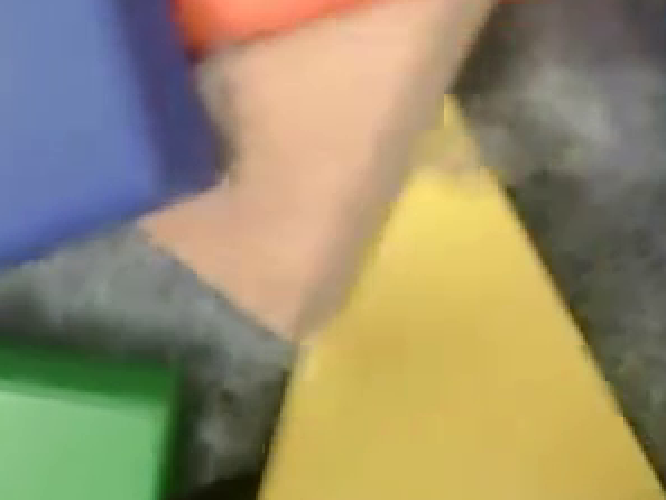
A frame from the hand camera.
Could you estimate how far the yellow triangle seen at (442, 458) is from the camera?
1. 20.9 centimeters
2. 10.6 centimeters
2. 10.6 centimeters
Distance from the spot at (447, 45) to the yellow triangle seen at (442, 458)?
1. 2.6 centimeters
2. 4.3 centimeters
2. 4.3 centimeters
Please determine how far apart the spot at (339, 113) and the spot at (552, 184) are.
1. 2.5 centimeters
2. 1.4 centimeters
1. 2.5 centimeters
What's the depth of the spot at (63, 207) in this frame?
1. 15.7 centimeters
2. 9.1 centimeters
2. 9.1 centimeters
the camera and the spot at (377, 386) less than 5 centimeters apart?
1. Yes
2. No
2. No
What distance separates the spot at (588, 400) from the camera?
1. 21.8 centimeters
2. 10.4 centimeters
2. 10.4 centimeters
Depth reading at the spot at (447, 45)?
1. 18.0 centimeters
2. 4.5 centimeters
3. 9.0 centimeters
3. 9.0 centimeters
